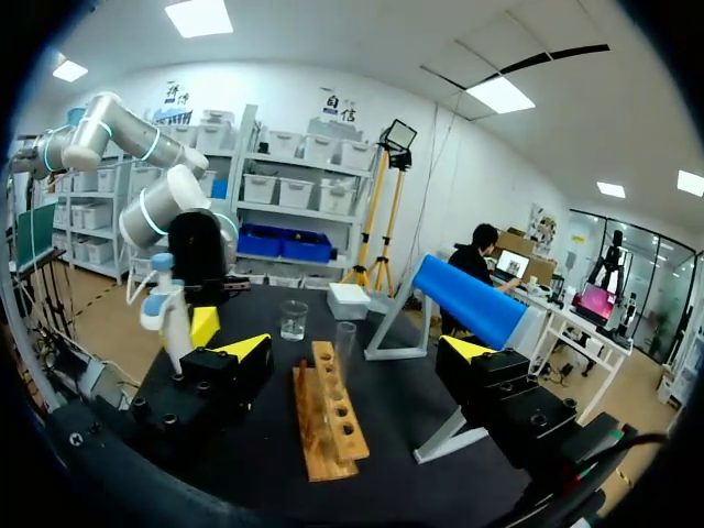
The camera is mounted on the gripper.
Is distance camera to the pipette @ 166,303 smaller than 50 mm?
No.
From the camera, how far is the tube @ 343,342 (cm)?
25.3 cm.
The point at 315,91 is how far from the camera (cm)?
203.5 cm.
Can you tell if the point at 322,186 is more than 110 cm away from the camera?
Yes.
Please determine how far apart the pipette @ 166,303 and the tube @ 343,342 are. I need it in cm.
19.1 cm.
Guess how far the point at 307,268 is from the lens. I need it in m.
2.372 m.
